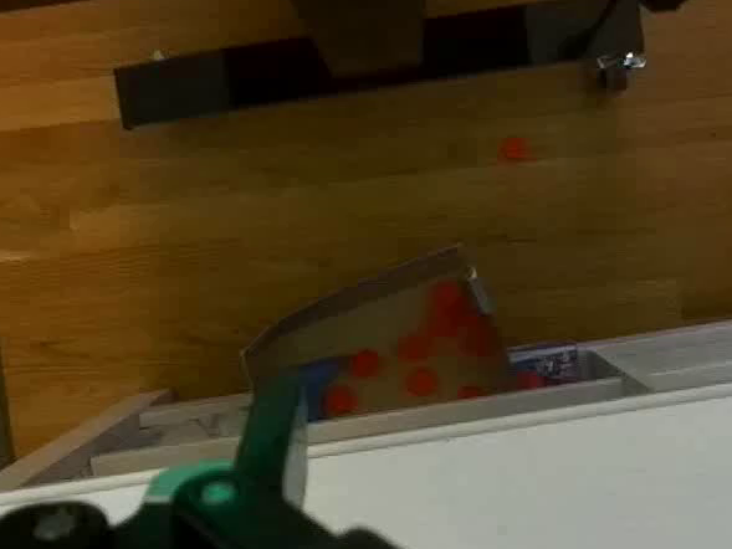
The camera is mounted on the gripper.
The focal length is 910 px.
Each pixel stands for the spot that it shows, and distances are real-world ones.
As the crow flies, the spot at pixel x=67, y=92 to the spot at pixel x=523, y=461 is 1.0 meters.
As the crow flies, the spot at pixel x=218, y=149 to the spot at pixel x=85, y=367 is 0.4 meters.
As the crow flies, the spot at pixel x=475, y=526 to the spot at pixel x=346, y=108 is 0.8 meters.
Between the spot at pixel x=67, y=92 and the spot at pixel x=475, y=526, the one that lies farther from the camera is the spot at pixel x=67, y=92.
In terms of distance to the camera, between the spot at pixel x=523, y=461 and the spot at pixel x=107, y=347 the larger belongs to the spot at pixel x=107, y=347.
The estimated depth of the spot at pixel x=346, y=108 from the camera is 1.3 meters.
